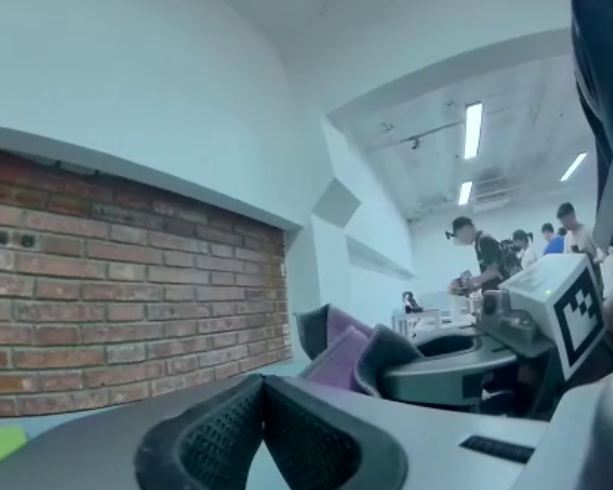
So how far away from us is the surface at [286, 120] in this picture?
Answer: 53 inches
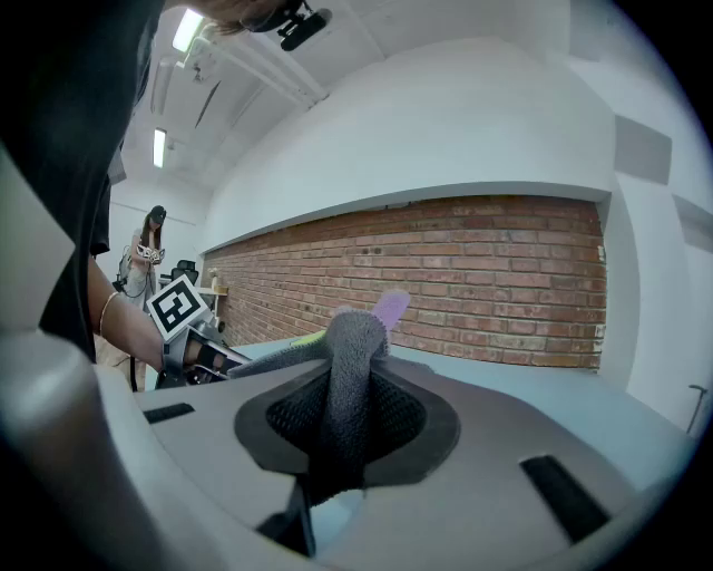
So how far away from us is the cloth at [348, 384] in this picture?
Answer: 3 inches
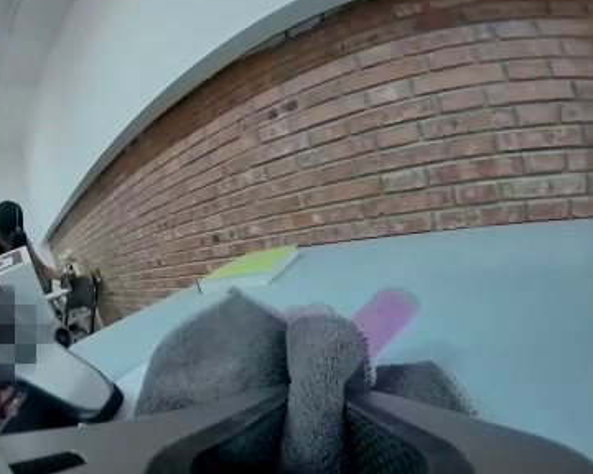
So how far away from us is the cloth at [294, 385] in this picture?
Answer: 3 inches
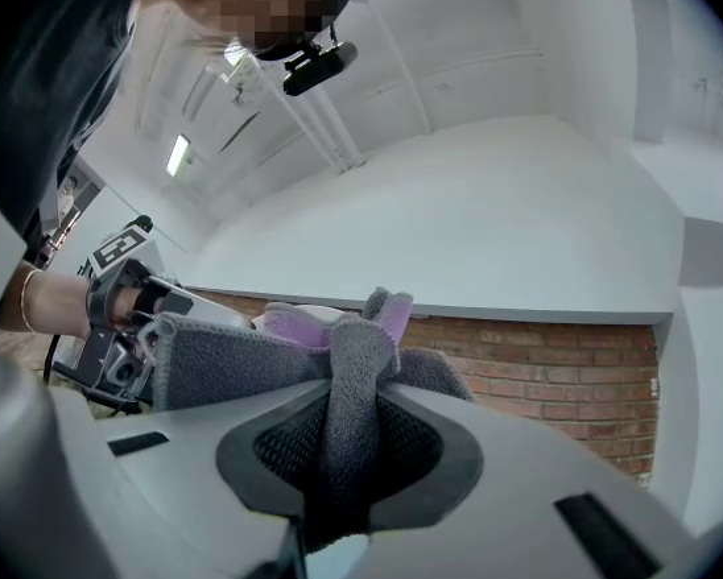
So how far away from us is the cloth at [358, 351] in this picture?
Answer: 4 inches
